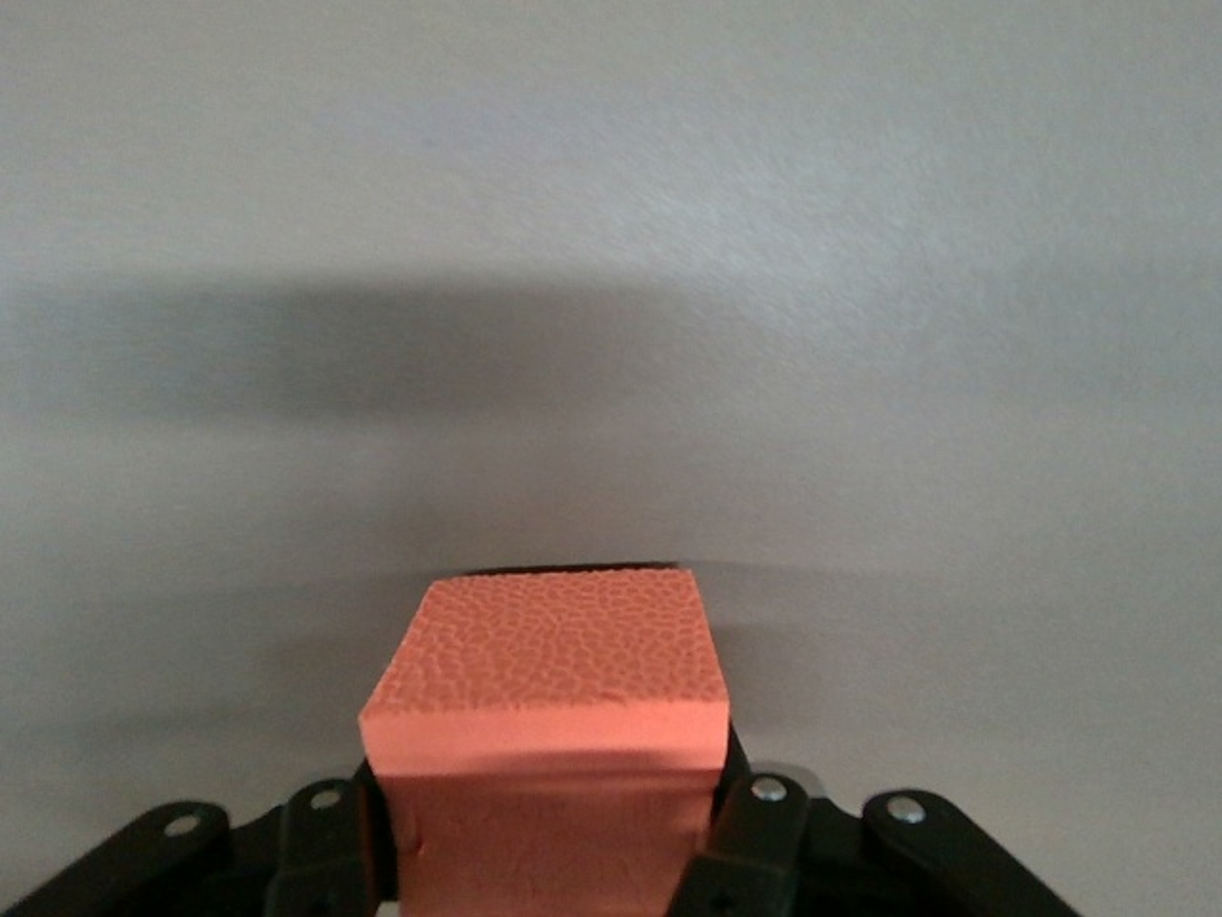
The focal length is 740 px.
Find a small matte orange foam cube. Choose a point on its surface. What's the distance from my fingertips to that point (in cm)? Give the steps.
Where the fingertips would meet: at (567, 730), depth ≈ 16.4 cm
Small matte orange foam cube: at (545, 721), depth ≈ 11.4 cm
Ahead = object depth − fingertip depth = 11.4 − 16.4 = -5.0 cm
Right of the fingertips ≈ 0.0 cm
Down from the fingertips ≈ -2.0 cm
Distance = √(ahead² + right² + down²) = √((-5.0)² + 0.0² + (-2.0)²) = 5.4 cm
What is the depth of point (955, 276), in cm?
15.8
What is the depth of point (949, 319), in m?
0.160
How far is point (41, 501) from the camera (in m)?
0.163
